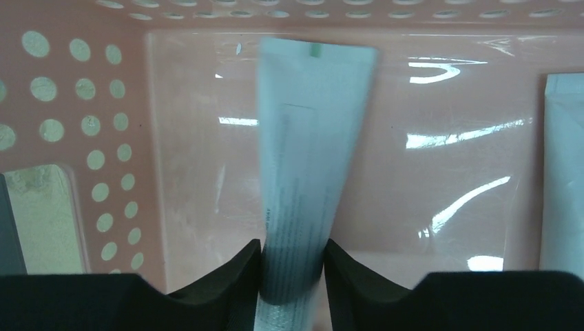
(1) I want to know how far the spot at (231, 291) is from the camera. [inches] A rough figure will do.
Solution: 3 inches
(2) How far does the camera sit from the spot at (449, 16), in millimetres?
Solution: 103 millimetres
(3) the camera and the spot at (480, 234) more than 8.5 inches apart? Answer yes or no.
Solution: no
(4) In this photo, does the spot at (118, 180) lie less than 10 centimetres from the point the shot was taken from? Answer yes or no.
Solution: no
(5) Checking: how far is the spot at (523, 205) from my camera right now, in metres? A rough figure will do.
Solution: 0.13 metres
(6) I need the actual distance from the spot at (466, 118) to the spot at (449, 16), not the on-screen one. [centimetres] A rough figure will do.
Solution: 4 centimetres
